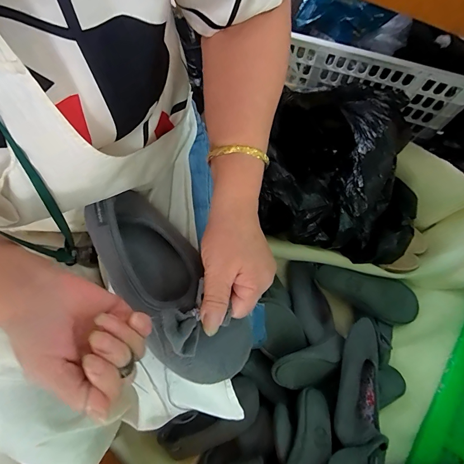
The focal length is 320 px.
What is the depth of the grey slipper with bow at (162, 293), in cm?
32.4
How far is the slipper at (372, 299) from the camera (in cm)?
75.3
